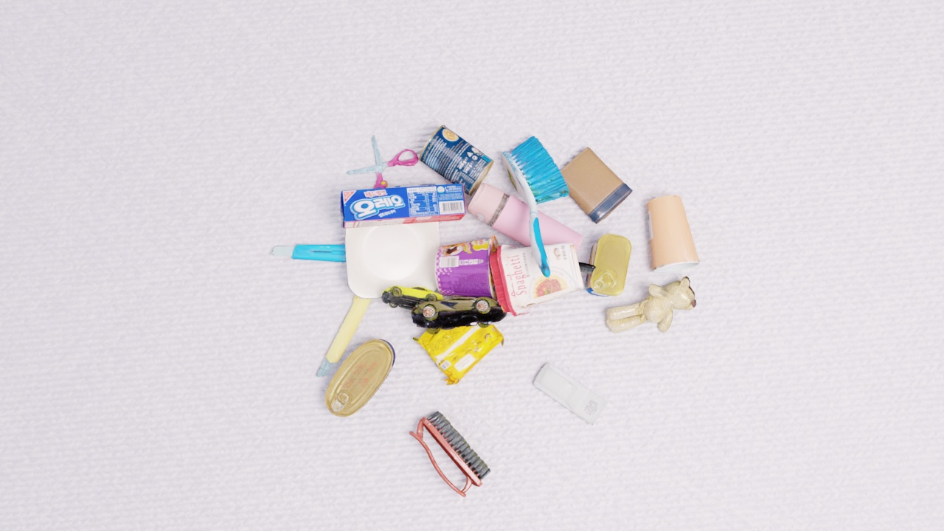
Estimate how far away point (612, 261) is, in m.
1.123
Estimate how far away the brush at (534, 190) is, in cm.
109.1
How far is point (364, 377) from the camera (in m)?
1.131
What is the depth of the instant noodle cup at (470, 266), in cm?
114.5
